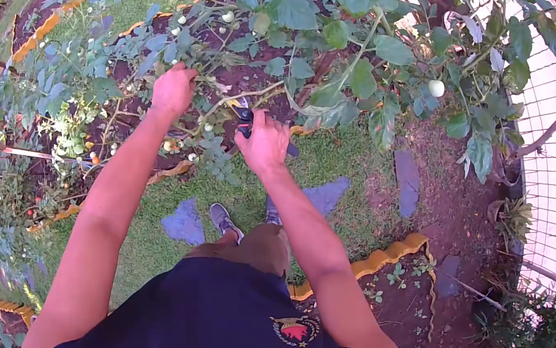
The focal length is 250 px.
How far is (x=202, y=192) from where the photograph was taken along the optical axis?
142.8 cm

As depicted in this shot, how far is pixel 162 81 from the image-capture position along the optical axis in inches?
16.69

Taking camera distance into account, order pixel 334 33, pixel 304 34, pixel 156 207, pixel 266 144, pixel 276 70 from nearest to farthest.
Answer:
pixel 334 33 < pixel 304 34 < pixel 276 70 < pixel 266 144 < pixel 156 207

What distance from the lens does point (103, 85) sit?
45.8 centimetres

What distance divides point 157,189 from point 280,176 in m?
1.186

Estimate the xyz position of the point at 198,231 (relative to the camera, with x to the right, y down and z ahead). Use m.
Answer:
(-0.470, 0.349, 1.419)

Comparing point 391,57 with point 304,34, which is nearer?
point 391,57

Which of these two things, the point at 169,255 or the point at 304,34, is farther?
the point at 169,255

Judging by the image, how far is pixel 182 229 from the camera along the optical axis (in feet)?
4.568

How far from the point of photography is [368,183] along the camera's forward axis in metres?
1.481

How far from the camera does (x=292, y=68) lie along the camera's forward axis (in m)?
0.381

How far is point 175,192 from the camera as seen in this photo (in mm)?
1412

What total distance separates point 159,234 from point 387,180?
1478 mm

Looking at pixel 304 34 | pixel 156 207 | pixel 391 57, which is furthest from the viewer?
pixel 156 207

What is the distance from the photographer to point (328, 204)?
1.466 meters

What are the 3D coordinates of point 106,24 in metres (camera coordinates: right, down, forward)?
(-1.230, -1.144, 1.295)

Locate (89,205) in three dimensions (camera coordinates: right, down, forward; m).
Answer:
(-0.259, 0.047, 0.273)

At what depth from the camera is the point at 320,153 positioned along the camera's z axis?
1.444 metres

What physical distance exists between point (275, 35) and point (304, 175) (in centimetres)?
111.0

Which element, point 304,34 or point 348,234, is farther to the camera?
point 348,234

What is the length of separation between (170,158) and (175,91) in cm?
92.0

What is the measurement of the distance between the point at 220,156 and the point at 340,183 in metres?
0.980

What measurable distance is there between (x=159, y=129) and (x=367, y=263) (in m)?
1.383
